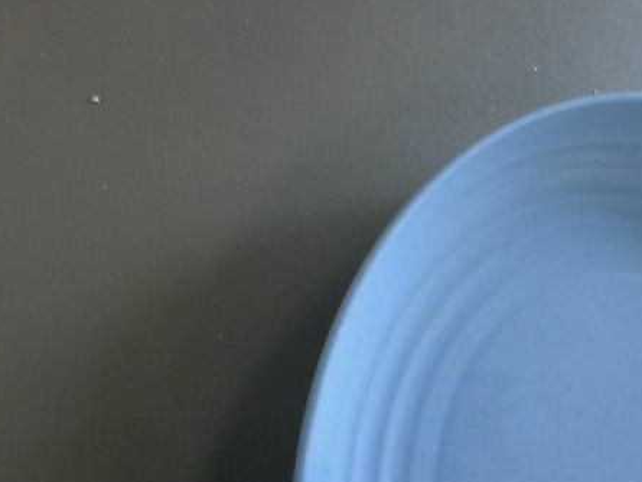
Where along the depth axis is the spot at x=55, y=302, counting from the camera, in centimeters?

15.5 cm

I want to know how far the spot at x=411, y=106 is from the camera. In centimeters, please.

19.8 cm

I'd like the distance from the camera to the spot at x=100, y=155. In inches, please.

6.5 in

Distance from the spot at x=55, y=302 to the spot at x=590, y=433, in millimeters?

148 mm

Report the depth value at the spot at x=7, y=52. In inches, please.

6.4 in

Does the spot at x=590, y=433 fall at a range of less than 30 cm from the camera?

Yep

